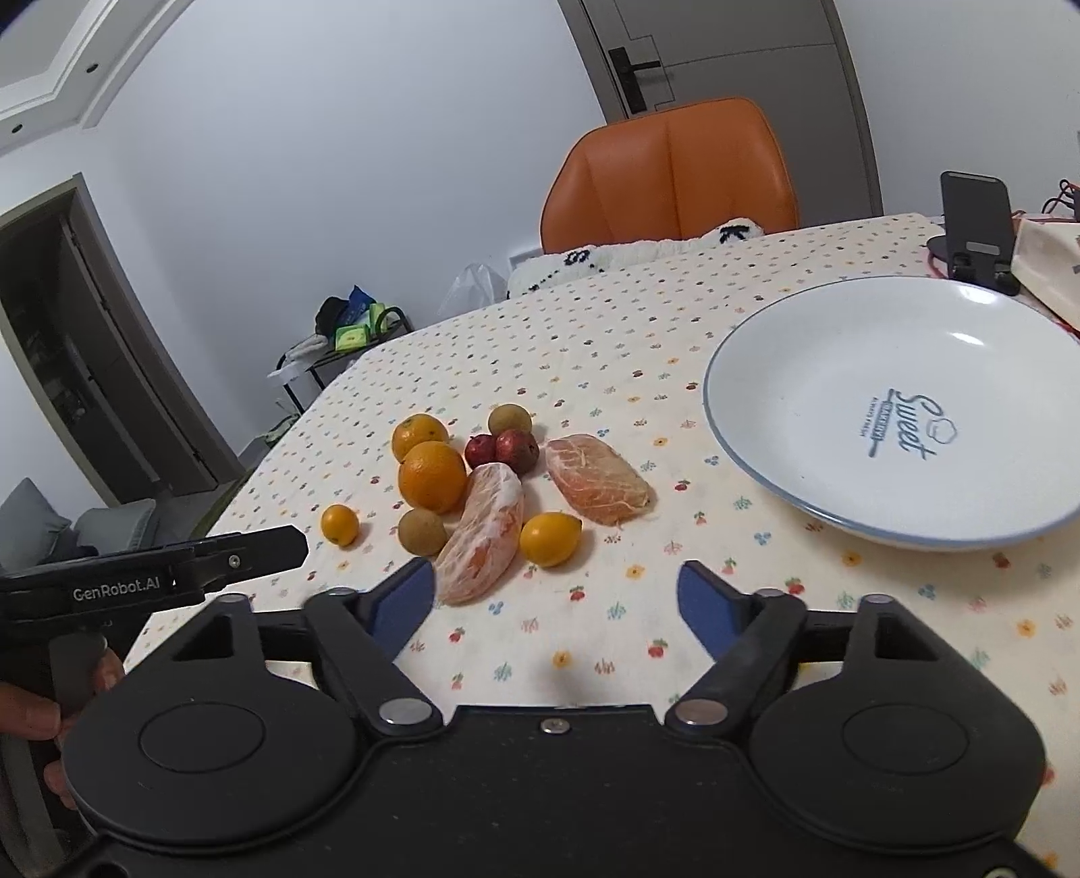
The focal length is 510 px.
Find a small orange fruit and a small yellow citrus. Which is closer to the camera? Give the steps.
Small orange fruit: pixel (433, 477), depth ≈ 26.4 cm
Small yellow citrus: pixel (549, 541), depth ≈ 21.4 cm
Comparison: 21.4 < 26.4
Closer to the camera: small yellow citrus
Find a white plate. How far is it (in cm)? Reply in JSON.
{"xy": [912, 412], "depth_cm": 20.2}
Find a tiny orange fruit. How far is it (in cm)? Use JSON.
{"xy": [339, 523], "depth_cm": 28.4}
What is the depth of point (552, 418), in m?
0.324
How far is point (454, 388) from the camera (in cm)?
42.3
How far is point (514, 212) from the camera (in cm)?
165.1
